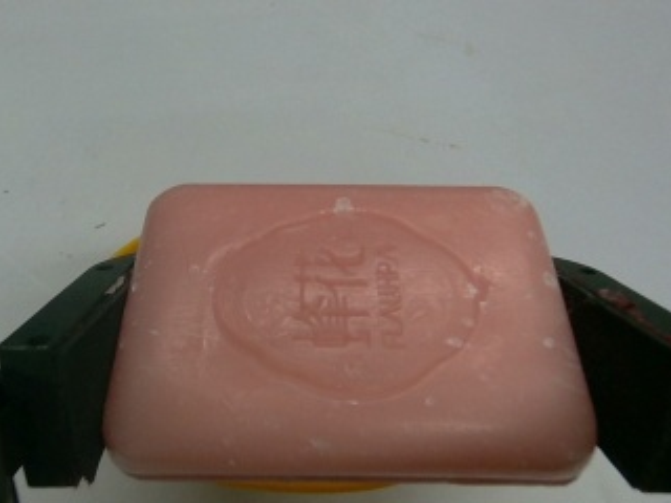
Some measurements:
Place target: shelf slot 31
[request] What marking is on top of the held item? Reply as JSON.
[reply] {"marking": "embossed characters and letters inside a curved outline"}
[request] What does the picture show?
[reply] A pink bar of soap is held between two dark gripper jaws above a pale surface, with a bit of something yellow behind it.
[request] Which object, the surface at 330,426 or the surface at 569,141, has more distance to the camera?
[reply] The surface at 569,141 is more distant.
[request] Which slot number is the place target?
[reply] The place target is shelf slot 31.
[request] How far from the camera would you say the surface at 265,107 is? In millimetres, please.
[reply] Around 215 mm.
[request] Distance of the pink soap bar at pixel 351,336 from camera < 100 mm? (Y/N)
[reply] Y.
